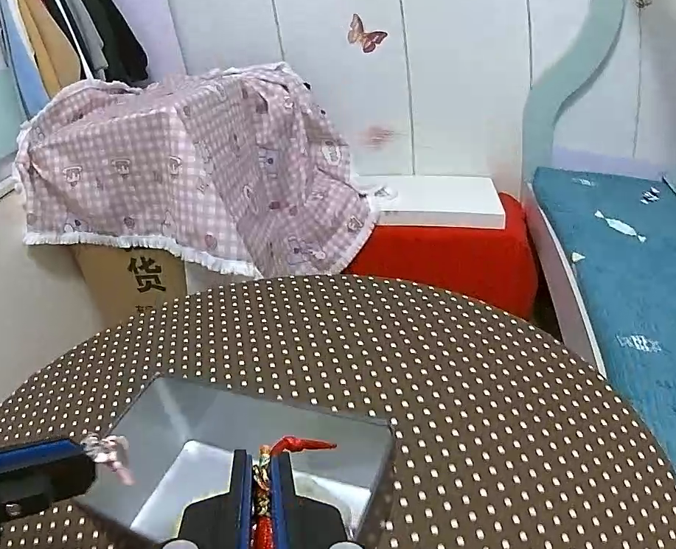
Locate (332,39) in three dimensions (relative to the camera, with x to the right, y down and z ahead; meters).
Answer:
(0.011, -0.758, 1.326)

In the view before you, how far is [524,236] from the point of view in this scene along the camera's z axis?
1.250 meters

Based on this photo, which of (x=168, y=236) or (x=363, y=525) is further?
(x=168, y=236)

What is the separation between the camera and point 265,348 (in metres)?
0.358

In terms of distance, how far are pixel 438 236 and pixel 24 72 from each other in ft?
3.935

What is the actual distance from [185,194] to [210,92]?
26.0cm

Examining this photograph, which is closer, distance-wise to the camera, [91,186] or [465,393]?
[465,393]

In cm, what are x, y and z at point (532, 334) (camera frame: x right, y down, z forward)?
(16.0, 4.2, 34.4)

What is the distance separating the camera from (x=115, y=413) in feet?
1.004

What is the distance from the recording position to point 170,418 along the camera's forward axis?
257mm

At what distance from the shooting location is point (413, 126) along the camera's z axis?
4.745ft

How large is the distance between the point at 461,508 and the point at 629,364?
0.628 metres

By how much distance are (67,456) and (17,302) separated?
3.241 ft

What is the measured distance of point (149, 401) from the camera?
0.236 meters

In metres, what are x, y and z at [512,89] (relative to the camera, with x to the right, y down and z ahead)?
(0.575, -0.605, 1.306)

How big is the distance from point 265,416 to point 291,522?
5.96 inches

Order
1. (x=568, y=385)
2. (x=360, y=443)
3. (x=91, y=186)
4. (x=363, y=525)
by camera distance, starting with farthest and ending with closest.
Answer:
(x=91, y=186), (x=568, y=385), (x=360, y=443), (x=363, y=525)

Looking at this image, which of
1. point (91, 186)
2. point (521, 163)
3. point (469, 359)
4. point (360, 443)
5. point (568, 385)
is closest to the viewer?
point (360, 443)

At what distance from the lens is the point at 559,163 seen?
54.23 inches

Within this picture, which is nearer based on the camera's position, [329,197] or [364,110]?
[329,197]

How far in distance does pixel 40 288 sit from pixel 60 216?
19.0 cm

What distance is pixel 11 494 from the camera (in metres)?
0.103

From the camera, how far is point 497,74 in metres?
1.290
